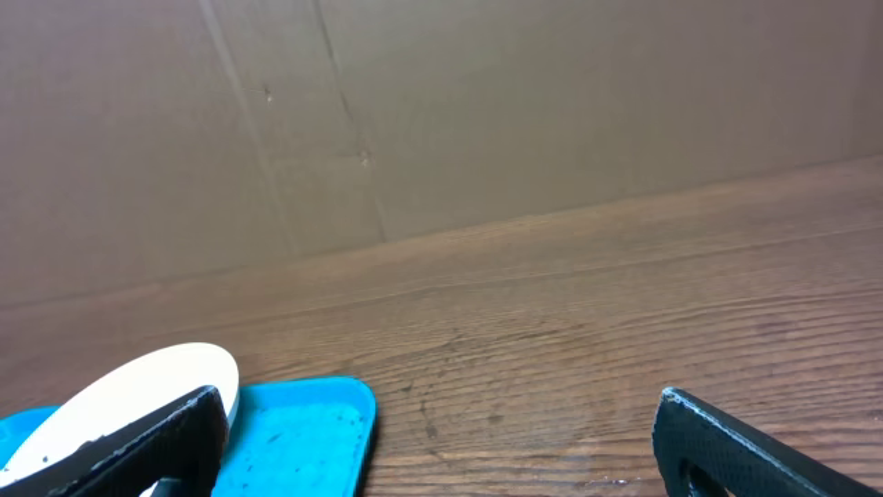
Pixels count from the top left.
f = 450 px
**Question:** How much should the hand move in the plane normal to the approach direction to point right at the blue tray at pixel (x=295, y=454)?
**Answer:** Move 10.6 cm left and 20.6 cm down to align with the blue tray at pixel (x=295, y=454).

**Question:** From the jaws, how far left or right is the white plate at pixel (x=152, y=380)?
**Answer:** Maybe 26.9 cm left.

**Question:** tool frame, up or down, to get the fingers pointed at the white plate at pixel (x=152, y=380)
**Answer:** In the gripper's frame, the vertical direction toward the white plate at pixel (x=152, y=380) is down.

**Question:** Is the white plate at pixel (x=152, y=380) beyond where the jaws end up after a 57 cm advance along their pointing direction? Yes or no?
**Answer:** No.

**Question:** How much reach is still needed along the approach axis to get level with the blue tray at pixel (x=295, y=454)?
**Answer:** About 16.4 cm.

